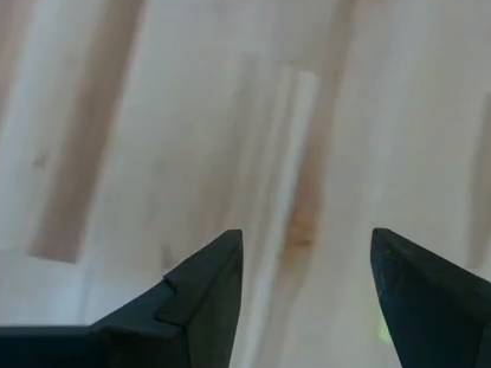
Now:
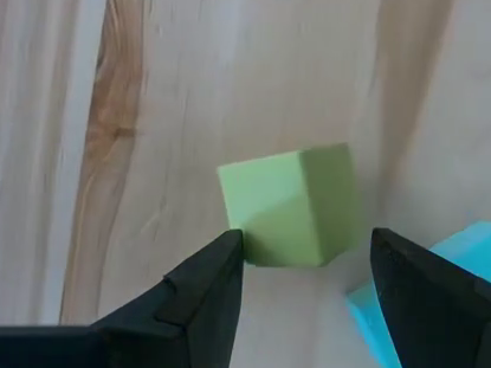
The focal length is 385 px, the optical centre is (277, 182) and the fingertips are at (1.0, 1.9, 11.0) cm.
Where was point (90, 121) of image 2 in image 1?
[283, 233]
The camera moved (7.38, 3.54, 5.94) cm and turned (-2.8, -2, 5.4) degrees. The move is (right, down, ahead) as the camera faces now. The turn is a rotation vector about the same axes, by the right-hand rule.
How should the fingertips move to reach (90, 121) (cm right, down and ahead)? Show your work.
Match in image 1: (283, 233)
Lens distortion: small
Corrected for the turn = (283, 233) rotated by (2.8, 2, -5.4) degrees = (300, 213)
Disparity in x = 300 - 90 = 210 px
Pixels from centre = 300 - 277 = 23 px
Depth = (focal length * move right - pixels from centre * move ahead) / disparity = (385 * 7.38 - 23 * 5.94) / 210 = (2841.3 - 136.62) / 210 = 2704.68 / 210 = 12.9 cm
Right of the camera = (x - centre x) * depth / focal length = (90 - 277) * 12.9 / 385 = -6.3 cm
Down from the camera = (y - centre y) * depth / focal length = (121 - 182) * 12.9 / 385 = -2.0 cm
Offset = (right, down, depth) - fingertips = (-6.3, -2.0, 12.9) - (1.0, 1.9, 11.0) = (-7.3, -3.9, 1.9) cm
Between the fingers? no
